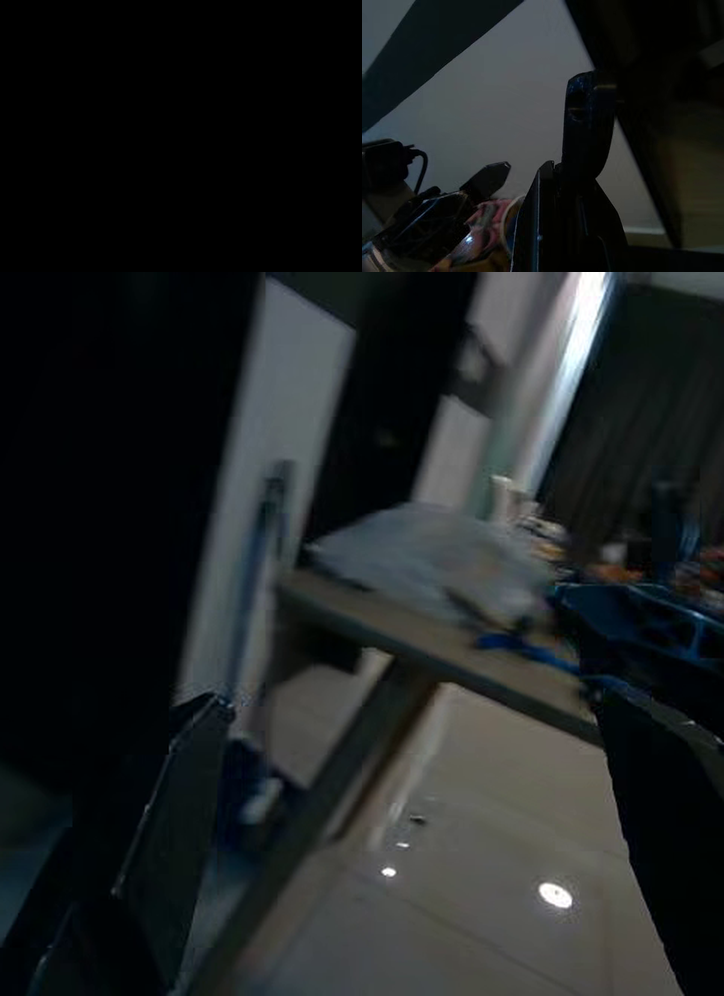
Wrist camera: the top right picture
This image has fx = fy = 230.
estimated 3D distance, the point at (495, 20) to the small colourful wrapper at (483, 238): 853 millimeters
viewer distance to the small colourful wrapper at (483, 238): 986 millimeters
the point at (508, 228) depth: 996 millimeters
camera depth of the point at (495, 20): 638 millimeters
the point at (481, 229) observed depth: 1016 millimeters
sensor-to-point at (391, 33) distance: 826 millimeters
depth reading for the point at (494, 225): 1015 millimeters
